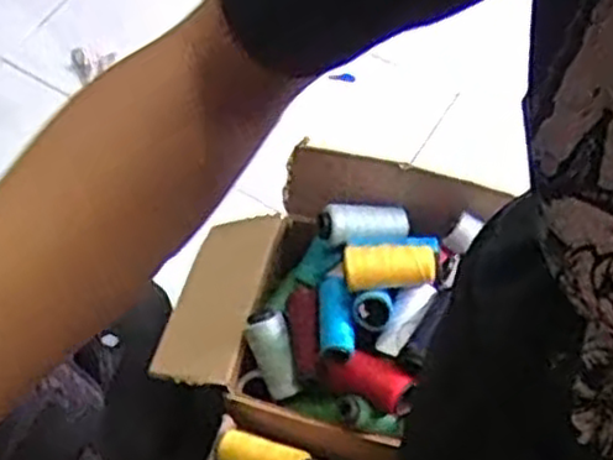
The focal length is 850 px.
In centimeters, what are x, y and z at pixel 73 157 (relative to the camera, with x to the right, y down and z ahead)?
(-8.6, -2.7, 31.1)

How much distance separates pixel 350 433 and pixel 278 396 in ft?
0.327

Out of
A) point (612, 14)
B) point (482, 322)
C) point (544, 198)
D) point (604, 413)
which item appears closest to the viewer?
point (612, 14)

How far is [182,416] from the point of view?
1.130m

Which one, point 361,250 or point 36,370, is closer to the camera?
point 36,370

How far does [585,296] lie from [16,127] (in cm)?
148.1

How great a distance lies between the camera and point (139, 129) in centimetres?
32.2

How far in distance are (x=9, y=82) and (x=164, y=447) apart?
851 mm

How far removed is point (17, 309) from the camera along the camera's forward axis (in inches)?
11.31

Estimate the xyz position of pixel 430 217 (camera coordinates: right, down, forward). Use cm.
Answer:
(16.0, -1.7, 111.3)

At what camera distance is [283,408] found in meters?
1.053

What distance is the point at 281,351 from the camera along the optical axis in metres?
1.052

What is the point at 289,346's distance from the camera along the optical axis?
1.053 m

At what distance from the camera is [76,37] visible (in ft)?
5.592

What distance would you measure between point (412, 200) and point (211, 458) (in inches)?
16.00

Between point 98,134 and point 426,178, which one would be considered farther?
point 426,178

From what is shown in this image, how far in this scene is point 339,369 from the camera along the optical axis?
39.53 inches

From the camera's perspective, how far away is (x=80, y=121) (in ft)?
1.063

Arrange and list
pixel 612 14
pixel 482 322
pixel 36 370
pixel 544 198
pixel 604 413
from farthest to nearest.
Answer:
pixel 482 322
pixel 604 413
pixel 544 198
pixel 36 370
pixel 612 14

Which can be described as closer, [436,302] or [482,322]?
[482,322]

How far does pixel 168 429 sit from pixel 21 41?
0.913 meters

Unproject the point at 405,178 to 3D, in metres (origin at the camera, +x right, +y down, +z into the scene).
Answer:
(0.125, -0.065, 1.086)

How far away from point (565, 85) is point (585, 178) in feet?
0.128
